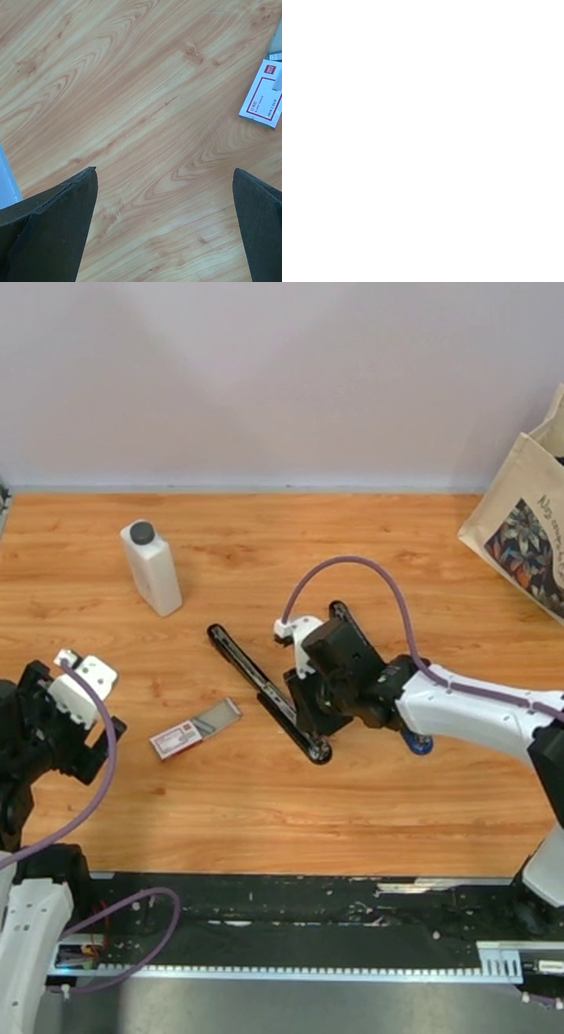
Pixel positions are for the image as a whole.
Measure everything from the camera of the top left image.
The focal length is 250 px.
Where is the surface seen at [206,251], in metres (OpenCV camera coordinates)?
(0.075, 0.127, 0.283)

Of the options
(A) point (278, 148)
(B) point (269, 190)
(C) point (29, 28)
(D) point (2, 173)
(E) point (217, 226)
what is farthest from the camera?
(D) point (2, 173)

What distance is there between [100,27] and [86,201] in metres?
0.303

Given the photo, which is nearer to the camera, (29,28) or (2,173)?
(29,28)

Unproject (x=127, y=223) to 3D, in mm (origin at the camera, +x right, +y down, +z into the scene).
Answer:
(-16, 106, 326)

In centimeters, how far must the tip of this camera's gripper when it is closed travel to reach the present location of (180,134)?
16.3

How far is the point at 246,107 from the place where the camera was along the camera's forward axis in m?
0.255

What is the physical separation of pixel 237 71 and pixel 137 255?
253 mm

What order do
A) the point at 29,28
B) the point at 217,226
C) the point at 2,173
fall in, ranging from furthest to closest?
the point at 2,173, the point at 29,28, the point at 217,226

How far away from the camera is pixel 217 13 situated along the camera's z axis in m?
0.297

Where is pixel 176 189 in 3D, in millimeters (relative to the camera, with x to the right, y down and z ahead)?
(43, 58, 303)

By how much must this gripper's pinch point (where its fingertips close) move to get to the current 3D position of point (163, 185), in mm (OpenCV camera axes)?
(14, 36, 162)

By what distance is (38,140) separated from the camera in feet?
1.297

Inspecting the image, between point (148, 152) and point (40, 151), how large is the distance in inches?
6.83

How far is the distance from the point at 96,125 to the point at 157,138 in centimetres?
9.2

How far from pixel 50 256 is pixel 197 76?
261 millimetres

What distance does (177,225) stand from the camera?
29.9 cm

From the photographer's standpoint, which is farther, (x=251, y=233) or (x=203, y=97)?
(x=203, y=97)

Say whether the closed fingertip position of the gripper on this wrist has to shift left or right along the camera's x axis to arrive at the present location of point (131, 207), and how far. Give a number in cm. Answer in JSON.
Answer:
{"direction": "left", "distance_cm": 2.5}

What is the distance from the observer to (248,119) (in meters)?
0.258

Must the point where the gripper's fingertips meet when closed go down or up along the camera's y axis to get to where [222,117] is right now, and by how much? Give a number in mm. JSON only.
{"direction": "up", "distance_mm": 46}

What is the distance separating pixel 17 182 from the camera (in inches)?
15.99

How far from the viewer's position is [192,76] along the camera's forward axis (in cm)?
30.4

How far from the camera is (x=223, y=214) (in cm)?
27.8

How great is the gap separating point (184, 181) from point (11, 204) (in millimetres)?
297

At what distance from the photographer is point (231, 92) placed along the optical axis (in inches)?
11.16

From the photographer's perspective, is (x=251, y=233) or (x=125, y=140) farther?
(x=125, y=140)
